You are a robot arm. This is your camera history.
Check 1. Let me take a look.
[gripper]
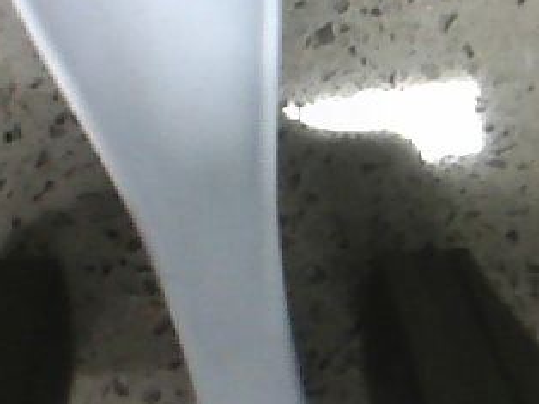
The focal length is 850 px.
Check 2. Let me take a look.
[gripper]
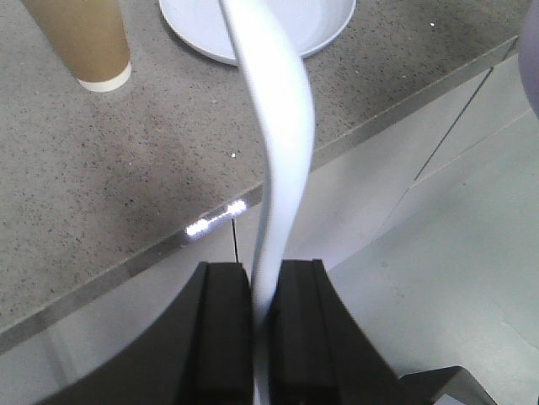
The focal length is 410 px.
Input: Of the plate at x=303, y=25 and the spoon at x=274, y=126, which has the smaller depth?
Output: The spoon.
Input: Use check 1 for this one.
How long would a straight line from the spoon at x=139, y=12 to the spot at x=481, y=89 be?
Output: 2.2 inches.
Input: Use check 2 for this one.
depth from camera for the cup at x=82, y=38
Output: 14.9 inches.
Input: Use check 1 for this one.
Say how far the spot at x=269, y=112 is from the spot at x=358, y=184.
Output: 0.9 inches.
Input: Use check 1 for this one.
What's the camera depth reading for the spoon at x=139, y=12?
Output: 4.3 inches.
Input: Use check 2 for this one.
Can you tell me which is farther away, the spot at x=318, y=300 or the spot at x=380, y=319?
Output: The spot at x=380, y=319.
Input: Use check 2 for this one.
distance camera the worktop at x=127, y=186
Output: 15.5 inches.
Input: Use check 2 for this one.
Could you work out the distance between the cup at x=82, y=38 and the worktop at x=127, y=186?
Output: 5.5 inches.
